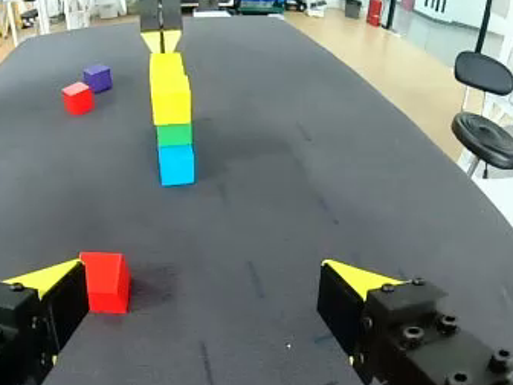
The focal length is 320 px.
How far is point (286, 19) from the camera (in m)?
3.91
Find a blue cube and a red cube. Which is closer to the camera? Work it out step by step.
Blue cube: at (176, 156), depth ≈ 27.8 cm
Red cube: at (107, 277), depth ≈ 18.0 cm
Depths: 18.0 < 27.8
Closer: red cube
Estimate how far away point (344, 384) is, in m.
0.15
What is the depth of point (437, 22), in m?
3.21
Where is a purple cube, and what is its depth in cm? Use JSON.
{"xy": [98, 75], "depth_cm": 42.5}
